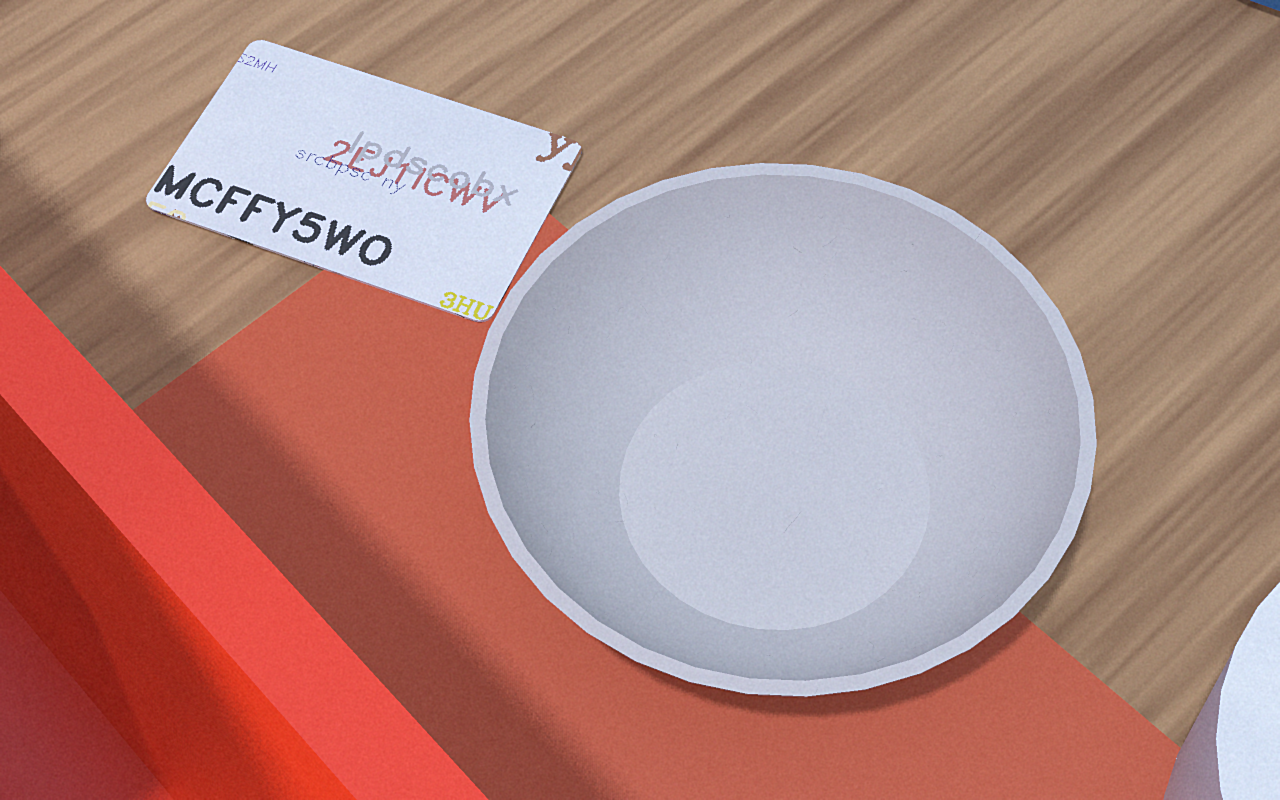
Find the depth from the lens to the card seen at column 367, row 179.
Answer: 48.0 cm
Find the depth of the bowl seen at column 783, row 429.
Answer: 44.0 cm
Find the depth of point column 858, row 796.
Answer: 40.1 cm
